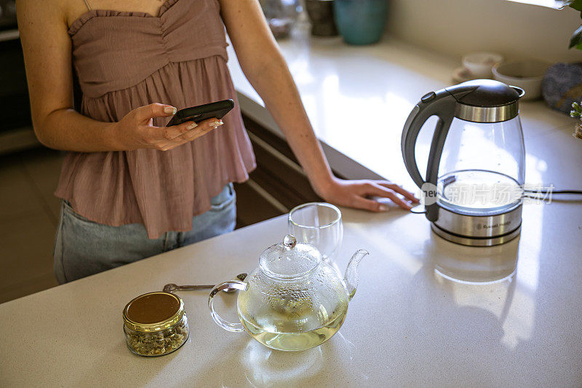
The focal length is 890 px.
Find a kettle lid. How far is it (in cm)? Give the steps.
Pixel: (485, 93)
Opposite edges: (447, 90), (523, 94)
Size in the image = sqrt((523 - 447)^2 + (94 - 90)^2) = 76 px
Real size: about 11.2 cm
Depth = focal length * real size / size in the image = 890 * 11.2 / 76 = 131.2 cm
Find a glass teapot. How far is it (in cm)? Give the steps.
Pixel: (291, 297)
Opposite edges: (214, 319), (356, 278)
Size in the image = sqrt((356 - 214)^2 + (319 - 278)^2) = 148 px
Real size: about 18.7 cm
Depth = focal length * real size / size in the image = 890 * 18.7 / 148 = 112.5 cm
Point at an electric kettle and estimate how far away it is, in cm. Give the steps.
Pixel: (471, 161)
Opposite edges: (464, 82), (477, 245)
Size in the image = sqrt((477 - 464)^2 + (245 - 82)^2) = 164 px
Real size: about 25.2 cm
Depth = focal length * real size / size in the image = 890 * 25.2 / 164 = 136.8 cm
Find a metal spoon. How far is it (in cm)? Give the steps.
Pixel: (199, 287)
Opposite edges: (164, 290), (246, 277)
Size in the image = sqrt((246 - 164)^2 + (290 - 277)^2) = 83 px
Real size: about 12.0 cm
Depth = focal length * real size / size in the image = 890 * 12.0 / 83 = 128.7 cm
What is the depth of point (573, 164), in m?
1.564
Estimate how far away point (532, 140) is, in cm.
168.0
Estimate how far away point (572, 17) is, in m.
1.796
